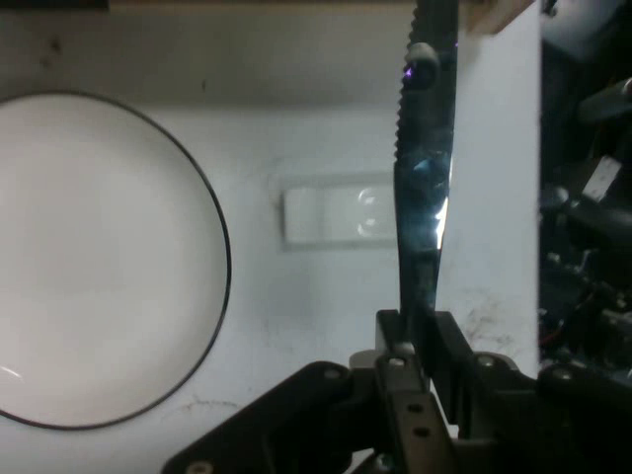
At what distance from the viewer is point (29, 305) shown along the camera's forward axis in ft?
1.156

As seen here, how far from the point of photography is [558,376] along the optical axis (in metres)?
0.130

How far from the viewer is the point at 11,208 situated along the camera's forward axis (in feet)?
1.139

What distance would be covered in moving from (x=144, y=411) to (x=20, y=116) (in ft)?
0.597

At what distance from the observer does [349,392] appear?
133 millimetres

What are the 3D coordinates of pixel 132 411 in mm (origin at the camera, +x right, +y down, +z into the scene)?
(-106, 101, 348)

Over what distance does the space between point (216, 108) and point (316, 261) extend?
106 millimetres

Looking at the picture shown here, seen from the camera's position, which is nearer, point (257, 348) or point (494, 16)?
point (494, 16)

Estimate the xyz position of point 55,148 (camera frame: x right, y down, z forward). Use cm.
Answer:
(-14.9, -5.0, 34.4)

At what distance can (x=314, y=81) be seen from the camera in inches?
13.59

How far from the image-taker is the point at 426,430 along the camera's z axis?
0.106m

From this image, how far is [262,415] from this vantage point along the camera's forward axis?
115 millimetres

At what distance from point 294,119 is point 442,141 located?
0.193 m

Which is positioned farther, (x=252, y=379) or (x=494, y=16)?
(x=252, y=379)

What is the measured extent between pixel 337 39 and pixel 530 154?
0.428ft

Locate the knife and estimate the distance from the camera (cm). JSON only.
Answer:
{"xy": [422, 197], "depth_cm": 16.6}

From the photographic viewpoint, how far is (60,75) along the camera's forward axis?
13.57 inches

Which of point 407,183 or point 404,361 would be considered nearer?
point 404,361
